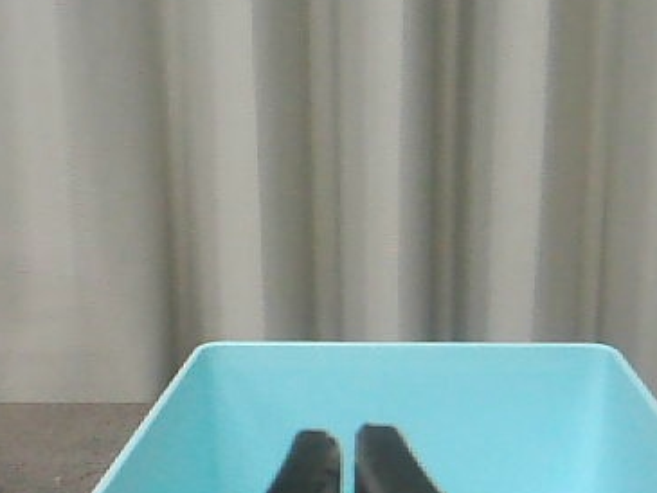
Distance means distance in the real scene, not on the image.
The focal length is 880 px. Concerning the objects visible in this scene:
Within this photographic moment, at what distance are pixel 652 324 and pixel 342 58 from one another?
12.58 inches

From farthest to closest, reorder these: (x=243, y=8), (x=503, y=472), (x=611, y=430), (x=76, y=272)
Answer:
1. (x=76, y=272)
2. (x=243, y=8)
3. (x=503, y=472)
4. (x=611, y=430)

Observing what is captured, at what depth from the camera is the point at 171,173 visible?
712mm

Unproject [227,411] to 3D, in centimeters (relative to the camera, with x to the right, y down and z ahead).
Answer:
(-6.1, 9.9, 53.0)

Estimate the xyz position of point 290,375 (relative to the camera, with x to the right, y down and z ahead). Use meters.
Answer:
(-0.022, 0.076, 0.522)

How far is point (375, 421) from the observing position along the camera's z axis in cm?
52.2

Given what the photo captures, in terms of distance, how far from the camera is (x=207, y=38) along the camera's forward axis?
672mm

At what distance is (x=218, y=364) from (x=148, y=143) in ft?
0.785

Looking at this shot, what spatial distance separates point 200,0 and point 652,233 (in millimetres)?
385

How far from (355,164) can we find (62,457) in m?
0.305

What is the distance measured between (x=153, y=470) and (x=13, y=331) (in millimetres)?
362

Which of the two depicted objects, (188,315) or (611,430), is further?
(188,315)

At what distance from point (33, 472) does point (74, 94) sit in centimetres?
27.4

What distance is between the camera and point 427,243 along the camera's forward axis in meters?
0.696

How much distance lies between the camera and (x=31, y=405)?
721mm

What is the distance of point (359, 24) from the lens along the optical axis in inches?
26.29

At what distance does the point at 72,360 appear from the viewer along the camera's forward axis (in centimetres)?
72.5

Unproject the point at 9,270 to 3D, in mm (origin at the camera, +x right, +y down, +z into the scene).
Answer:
(-255, 20, 717)

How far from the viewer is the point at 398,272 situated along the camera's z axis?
2.253 feet

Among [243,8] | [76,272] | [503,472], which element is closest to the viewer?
[503,472]

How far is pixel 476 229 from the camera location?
0.698 meters

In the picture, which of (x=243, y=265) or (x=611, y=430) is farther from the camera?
(x=243, y=265)
